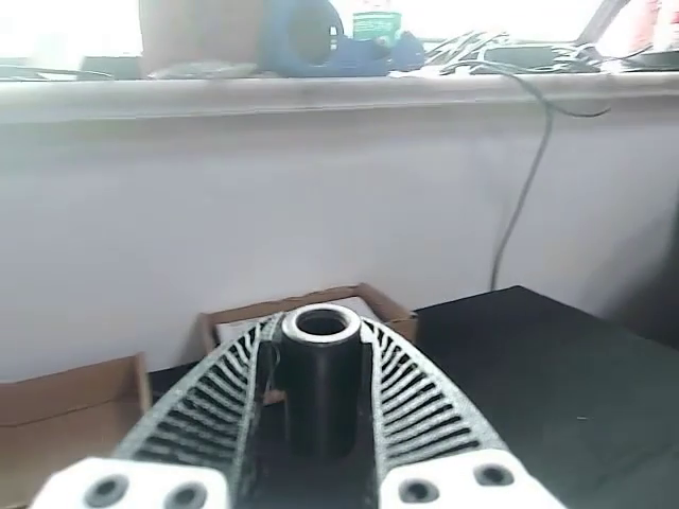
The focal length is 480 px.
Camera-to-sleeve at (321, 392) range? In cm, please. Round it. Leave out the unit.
12
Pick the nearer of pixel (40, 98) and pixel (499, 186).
pixel (40, 98)
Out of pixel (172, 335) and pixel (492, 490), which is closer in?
pixel (492, 490)
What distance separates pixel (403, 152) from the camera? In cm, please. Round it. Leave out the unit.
53
